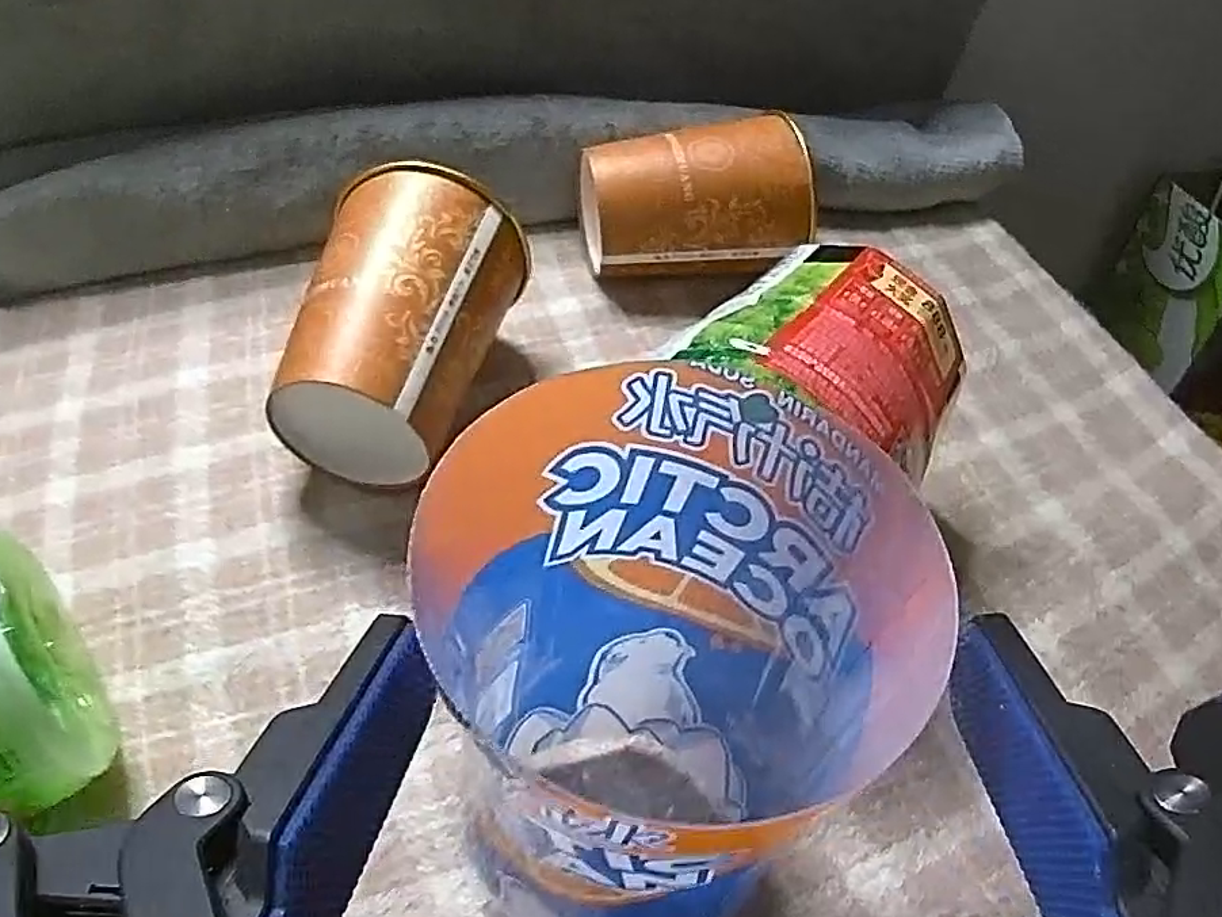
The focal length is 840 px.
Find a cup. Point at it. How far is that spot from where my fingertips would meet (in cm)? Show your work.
Where the fingertips would meet: pixel (690, 622), depth: about 13.1 cm
Cup: pixel (720, 198), depth: about 31.1 cm
Ahead = object depth - fingertip depth = 31.1 - 13.1 = 18.0 cm
Right of the fingertips: about 1.1 cm
Down from the fingertips: about -11.3 cm
Distance = sqrt(ahead^2 + right^2 + down^2) = sqrt(18.0^2 + 1.1^2 + (-11.3)^2) = 21.3 cm
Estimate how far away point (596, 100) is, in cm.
34.8
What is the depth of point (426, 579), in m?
0.099
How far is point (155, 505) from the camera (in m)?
0.221
